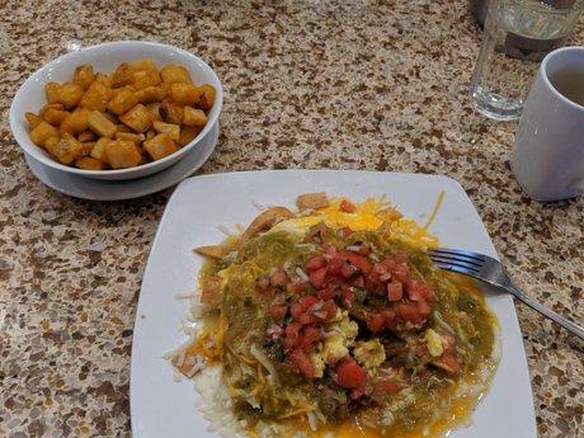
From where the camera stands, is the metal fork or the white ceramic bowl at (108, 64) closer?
Should be the metal fork.
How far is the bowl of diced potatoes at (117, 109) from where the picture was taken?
27.4 in or so.
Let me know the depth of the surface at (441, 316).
I'd say 24.6 in.
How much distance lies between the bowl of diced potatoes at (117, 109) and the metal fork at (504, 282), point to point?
Around 12.6 in, point to point.
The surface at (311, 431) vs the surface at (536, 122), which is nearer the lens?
That would be the surface at (311, 431).
